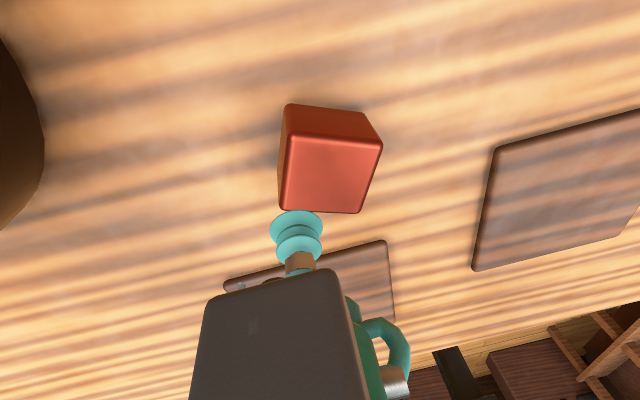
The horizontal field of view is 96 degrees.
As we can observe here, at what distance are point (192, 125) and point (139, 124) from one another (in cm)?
3.4

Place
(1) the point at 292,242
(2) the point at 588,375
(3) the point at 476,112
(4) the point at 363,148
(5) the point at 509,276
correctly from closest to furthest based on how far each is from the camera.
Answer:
(1) the point at 292,242
(4) the point at 363,148
(3) the point at 476,112
(5) the point at 509,276
(2) the point at 588,375

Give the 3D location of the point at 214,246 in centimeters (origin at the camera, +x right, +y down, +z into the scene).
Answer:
(-10.1, 4.5, 27.6)

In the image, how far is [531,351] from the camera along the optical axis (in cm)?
294.0

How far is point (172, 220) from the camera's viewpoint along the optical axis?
9.79 inches

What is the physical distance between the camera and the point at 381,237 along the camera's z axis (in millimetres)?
302

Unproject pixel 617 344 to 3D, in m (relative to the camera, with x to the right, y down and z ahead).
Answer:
(2.108, 1.024, 2.035)

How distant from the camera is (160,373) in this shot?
42.5cm

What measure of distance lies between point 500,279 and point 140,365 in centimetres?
51.2

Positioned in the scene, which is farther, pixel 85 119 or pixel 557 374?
pixel 557 374

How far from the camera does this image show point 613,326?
2102 millimetres

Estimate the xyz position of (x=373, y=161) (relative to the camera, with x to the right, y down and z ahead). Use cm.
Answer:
(3.3, -2.4, 17.9)

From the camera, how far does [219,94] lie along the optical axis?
188mm

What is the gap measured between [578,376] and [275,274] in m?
3.527

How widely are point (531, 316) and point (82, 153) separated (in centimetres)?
63.8

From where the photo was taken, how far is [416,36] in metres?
0.183

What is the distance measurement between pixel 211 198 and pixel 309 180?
0.103m

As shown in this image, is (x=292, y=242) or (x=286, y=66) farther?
(x=286, y=66)

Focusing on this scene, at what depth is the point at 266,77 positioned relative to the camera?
18.6 cm

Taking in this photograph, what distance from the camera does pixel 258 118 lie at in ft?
0.664

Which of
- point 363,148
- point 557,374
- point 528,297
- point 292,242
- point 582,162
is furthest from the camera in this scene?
point 557,374

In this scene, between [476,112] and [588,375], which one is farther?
[588,375]

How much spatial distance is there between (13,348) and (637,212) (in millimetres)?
747
